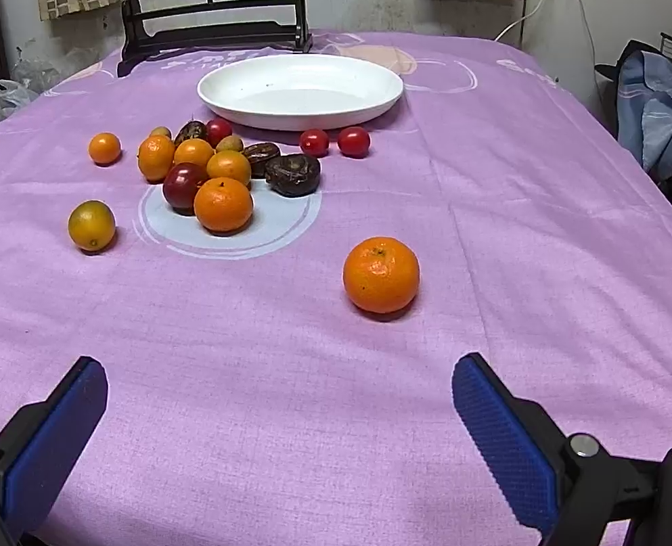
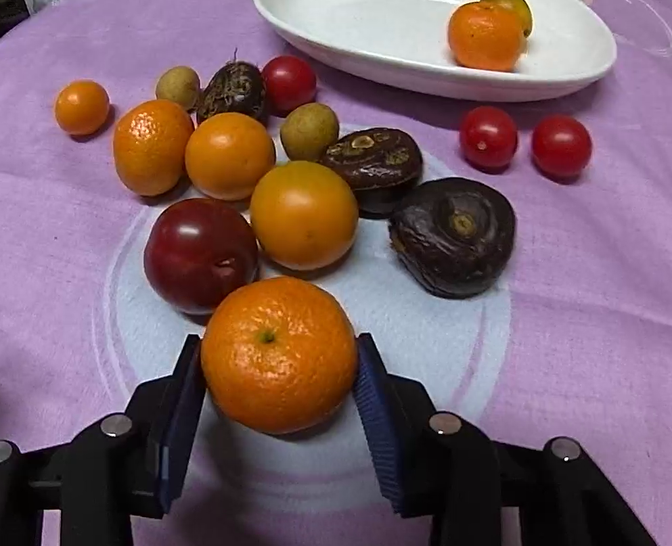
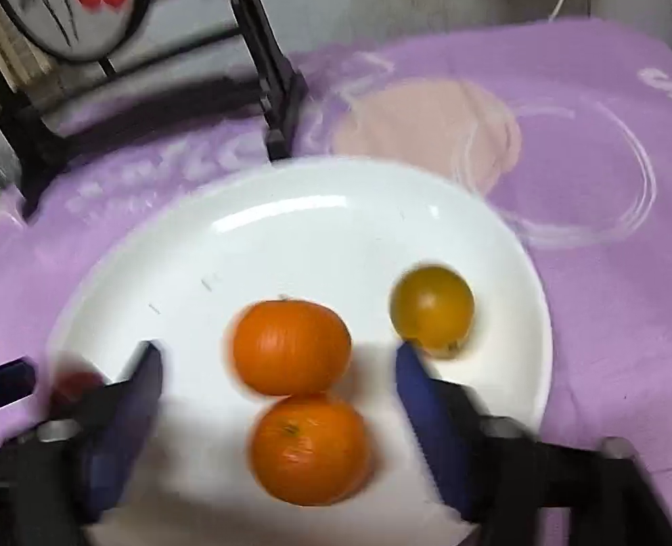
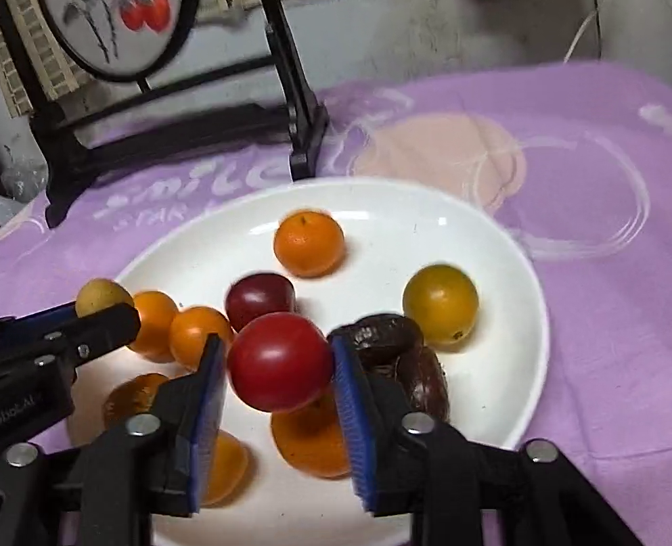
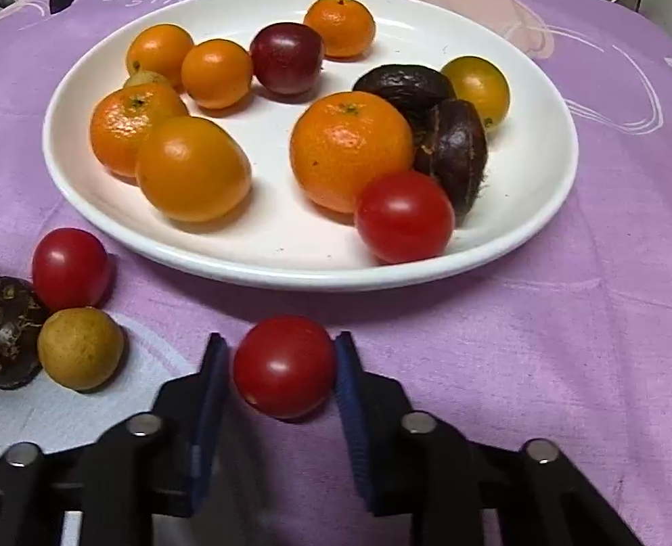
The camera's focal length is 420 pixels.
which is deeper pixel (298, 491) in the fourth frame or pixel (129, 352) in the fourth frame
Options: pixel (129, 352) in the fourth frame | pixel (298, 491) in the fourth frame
pixel (129, 352) in the fourth frame
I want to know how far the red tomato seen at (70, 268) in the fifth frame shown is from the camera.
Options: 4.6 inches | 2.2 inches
4.6 inches
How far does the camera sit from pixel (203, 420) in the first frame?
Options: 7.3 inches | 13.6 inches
7.3 inches
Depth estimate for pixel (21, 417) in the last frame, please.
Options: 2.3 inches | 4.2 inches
4.2 inches
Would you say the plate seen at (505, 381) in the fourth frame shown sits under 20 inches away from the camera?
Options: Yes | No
Yes
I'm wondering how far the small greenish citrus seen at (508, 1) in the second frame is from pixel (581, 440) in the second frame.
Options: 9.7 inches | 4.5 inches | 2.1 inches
9.7 inches
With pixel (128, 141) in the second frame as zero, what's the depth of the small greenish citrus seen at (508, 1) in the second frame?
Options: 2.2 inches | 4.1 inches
2.2 inches
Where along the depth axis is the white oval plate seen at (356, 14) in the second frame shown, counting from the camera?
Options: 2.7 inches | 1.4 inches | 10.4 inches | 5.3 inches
10.4 inches
